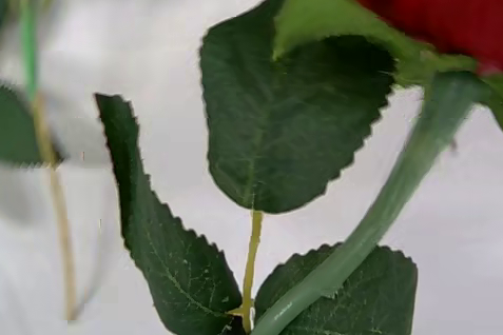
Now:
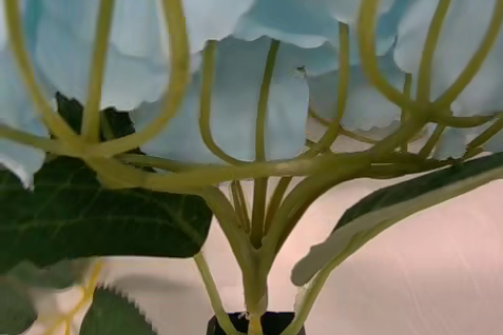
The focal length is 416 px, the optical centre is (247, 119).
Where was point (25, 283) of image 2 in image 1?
out of view
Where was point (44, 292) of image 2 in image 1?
out of view
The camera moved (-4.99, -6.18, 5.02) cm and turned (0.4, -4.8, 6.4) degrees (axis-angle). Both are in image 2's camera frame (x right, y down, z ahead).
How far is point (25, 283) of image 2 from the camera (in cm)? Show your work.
Match in image 1: out of view, so can't triangulate
Depth ≈ 14.9 cm
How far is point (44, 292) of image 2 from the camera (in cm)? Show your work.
Match in image 1: out of view, so can't triangulate
Depth ≈ 15.2 cm
